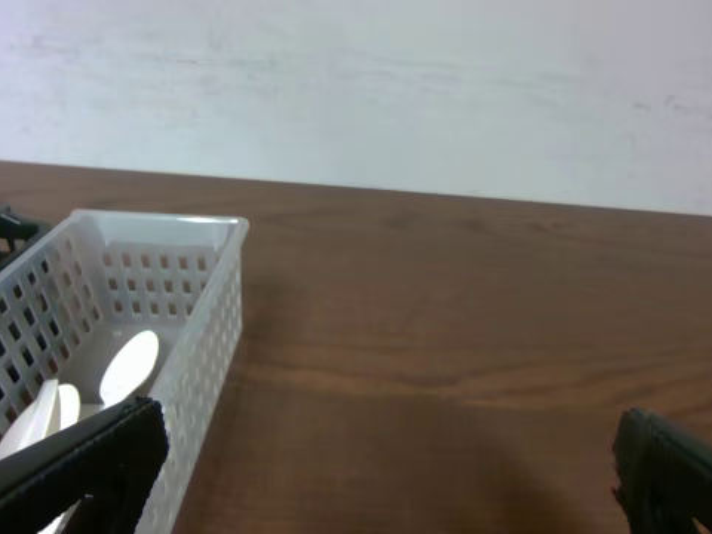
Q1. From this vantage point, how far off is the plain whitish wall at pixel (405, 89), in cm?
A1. It's about 54.5 cm away.

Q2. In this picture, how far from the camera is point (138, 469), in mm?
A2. I'd estimate 91 mm.

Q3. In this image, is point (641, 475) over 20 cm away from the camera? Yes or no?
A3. no

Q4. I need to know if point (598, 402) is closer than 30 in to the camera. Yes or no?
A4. yes

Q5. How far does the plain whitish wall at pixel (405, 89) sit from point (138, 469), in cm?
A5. They're about 52.2 cm apart.

